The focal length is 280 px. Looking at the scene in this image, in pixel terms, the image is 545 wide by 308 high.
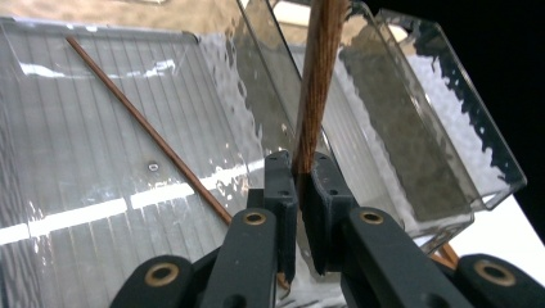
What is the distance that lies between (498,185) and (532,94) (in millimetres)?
689

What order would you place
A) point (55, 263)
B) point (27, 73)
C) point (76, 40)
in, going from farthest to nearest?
point (76, 40)
point (27, 73)
point (55, 263)

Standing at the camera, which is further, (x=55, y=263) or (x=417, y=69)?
(x=417, y=69)

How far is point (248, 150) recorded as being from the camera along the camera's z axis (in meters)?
0.236

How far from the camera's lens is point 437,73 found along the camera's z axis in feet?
1.422

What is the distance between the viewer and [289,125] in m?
0.191

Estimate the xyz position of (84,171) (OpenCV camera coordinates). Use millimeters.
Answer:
(-124, 11, 182)

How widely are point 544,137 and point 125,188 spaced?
1156 mm

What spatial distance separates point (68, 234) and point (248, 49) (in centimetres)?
17.1

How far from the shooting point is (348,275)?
0.244 feet

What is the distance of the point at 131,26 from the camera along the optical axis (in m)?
0.242

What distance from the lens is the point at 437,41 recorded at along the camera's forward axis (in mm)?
427

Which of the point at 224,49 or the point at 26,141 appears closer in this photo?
the point at 26,141

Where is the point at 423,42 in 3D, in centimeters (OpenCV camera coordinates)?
(24.2, -17.9, 44.4)

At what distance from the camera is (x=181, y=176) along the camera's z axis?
214 mm

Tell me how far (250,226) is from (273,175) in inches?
1.13

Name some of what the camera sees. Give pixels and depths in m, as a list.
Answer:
- brown chopstick (318, 82): 0.075 m

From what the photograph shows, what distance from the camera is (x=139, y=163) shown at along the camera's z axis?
0.202m
